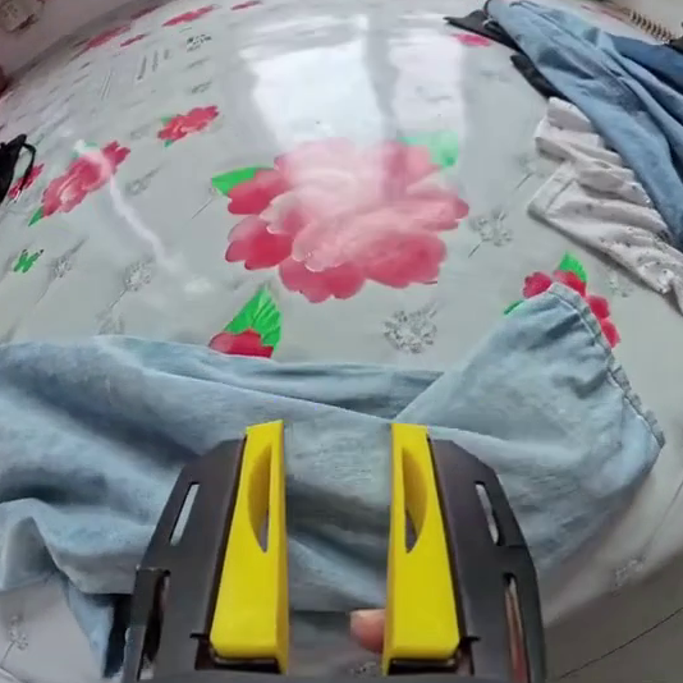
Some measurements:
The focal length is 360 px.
Looking at this photo, what's the depth of pixel (x=445, y=179)?
(A) 65.5 cm
(B) 32.5 cm
-> B
If you measured from the camera, would pixel (x=487, y=316) or pixel (x=247, y=187) be closer?
(A) pixel (x=247, y=187)
(B) pixel (x=487, y=316)
-> B
Give me the range from the camera to pixel (x=504, y=271).
(A) 27.4 cm
(B) 44.2 cm
-> A
Say which is nearer to the lens: pixel (x=610, y=568) or pixel (x=345, y=215).
(A) pixel (x=610, y=568)
(B) pixel (x=345, y=215)
-> A
What is the distance between the camera and pixel (x=560, y=573)?
(A) 37.5 cm
(B) 17.5 cm
(C) 8.2 cm
(D) 80.3 cm
-> B
Work out how far pixel (x=345, y=215) is from pixel (x=504, y=271).
(A) 68.5 cm
(B) 40.2 cm
(C) 13.9 cm
(D) 23.6 cm
-> C
